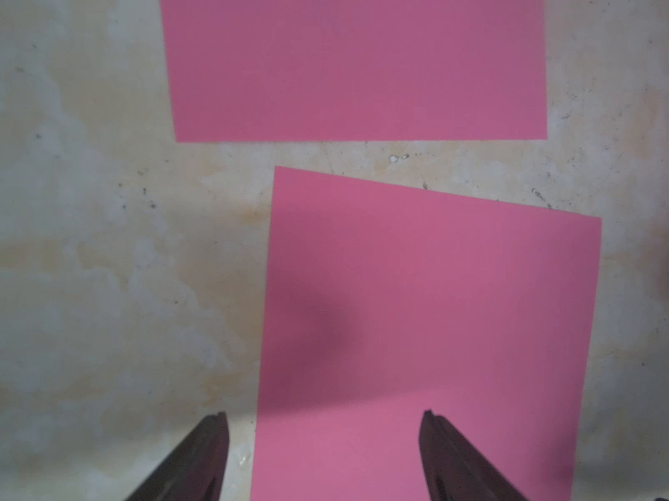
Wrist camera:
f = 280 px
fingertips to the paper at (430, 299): 8.1 cm.
